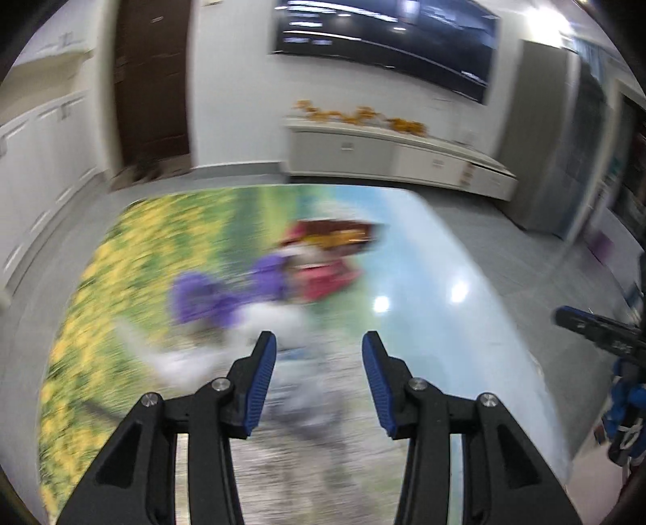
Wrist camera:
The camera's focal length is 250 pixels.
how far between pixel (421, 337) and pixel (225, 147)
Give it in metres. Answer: Approximately 1.600 metres.
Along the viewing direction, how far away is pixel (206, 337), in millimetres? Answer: It's 211 millimetres away.
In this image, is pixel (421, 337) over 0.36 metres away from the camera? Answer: no
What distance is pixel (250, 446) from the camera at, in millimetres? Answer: Approximately 148 millimetres.
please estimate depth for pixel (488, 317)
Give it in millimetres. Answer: Approximately 259 millimetres.
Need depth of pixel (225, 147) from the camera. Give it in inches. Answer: Roughly 54.0 inches from the viewpoint.
